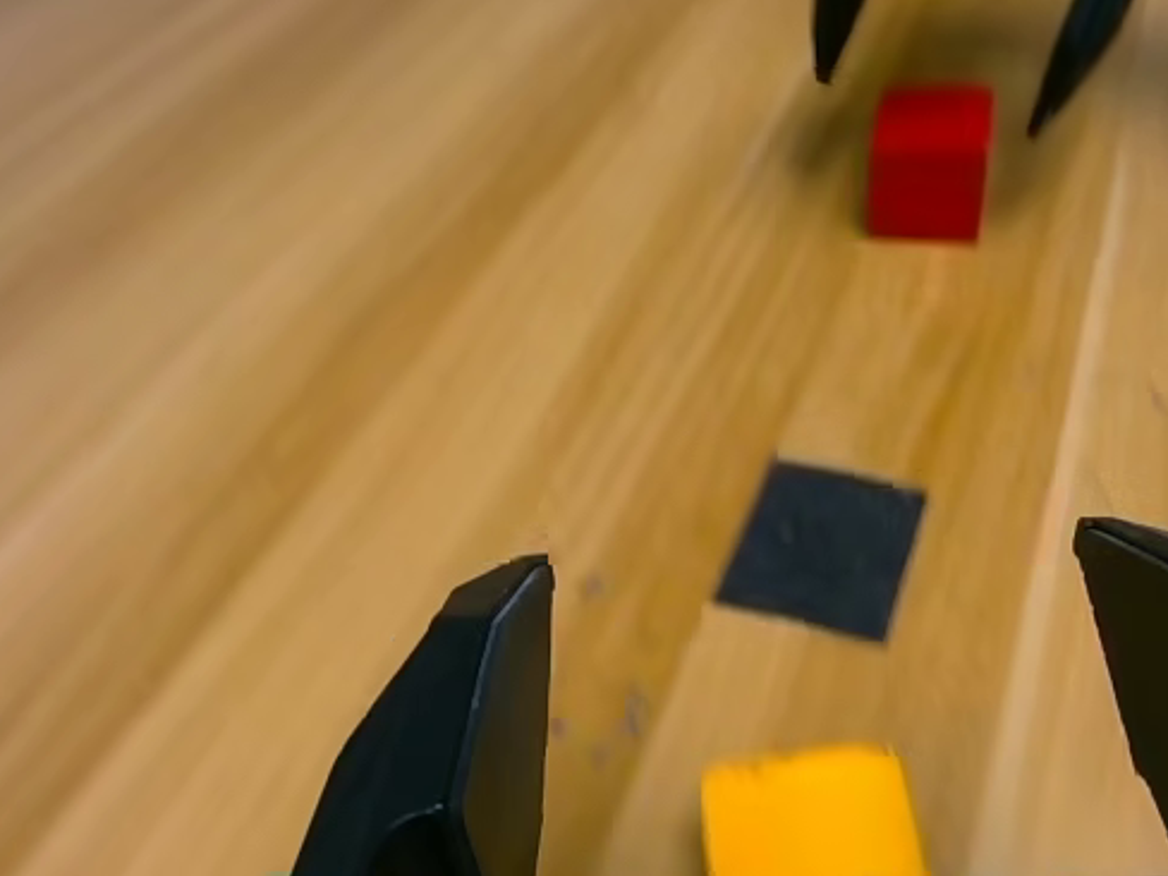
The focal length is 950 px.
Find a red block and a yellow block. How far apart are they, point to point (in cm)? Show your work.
Red block: pixel (932, 159), depth ≈ 32.5 cm
Yellow block: pixel (814, 834), depth ≈ 18.1 cm
Gap in the image plane ≈ 19.5 cm
Depth gap = 32.5 - 18.1 = 14.4 cm
Distance = sqrt(gap in the image plane^2 + depth gap^2) = sqrt(19.5^2 + 14.4^2) = 24.2 cm
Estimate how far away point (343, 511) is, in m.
0.29
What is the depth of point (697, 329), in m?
0.33
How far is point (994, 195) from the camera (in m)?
0.36
